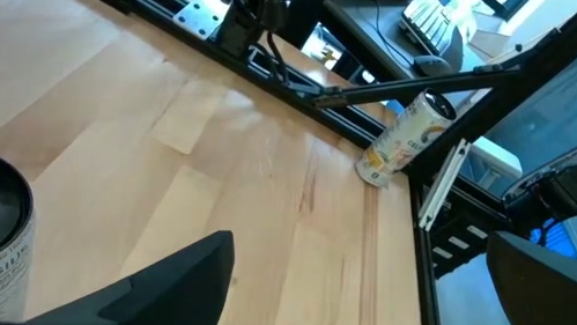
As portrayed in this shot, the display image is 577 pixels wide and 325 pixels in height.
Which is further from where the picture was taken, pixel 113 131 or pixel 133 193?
pixel 113 131

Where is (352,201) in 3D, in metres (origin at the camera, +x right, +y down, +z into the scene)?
(0.088, 0.054, 0.509)

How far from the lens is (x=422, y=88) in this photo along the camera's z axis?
0.520 m

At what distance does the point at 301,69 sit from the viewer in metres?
0.661

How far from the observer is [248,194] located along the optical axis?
425 millimetres

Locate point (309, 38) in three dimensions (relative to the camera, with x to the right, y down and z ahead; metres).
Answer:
(0.049, -0.276, 0.850)

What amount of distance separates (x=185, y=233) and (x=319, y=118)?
0.300 metres

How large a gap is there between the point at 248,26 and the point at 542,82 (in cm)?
40.3

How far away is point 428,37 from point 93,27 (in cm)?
68.4

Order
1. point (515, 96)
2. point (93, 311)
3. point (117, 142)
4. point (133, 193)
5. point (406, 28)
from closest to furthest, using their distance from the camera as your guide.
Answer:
point (93, 311) → point (133, 193) → point (117, 142) → point (515, 96) → point (406, 28)

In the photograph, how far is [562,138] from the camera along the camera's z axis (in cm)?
130.3

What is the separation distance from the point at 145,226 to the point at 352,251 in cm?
23.6

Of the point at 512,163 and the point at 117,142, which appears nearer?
the point at 117,142

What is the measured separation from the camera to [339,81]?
0.708 metres

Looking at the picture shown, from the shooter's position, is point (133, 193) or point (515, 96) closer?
point (133, 193)

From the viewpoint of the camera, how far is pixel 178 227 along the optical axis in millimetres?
359

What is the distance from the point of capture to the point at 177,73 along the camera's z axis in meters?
0.497

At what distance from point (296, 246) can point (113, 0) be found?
399 millimetres

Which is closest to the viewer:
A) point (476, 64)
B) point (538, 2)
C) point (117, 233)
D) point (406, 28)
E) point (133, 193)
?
point (117, 233)

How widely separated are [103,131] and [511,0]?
138.47 inches

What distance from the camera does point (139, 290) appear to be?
0.070 m

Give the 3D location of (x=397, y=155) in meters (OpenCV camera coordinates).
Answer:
(0.151, -0.010, 0.509)

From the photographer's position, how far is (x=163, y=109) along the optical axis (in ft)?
1.464
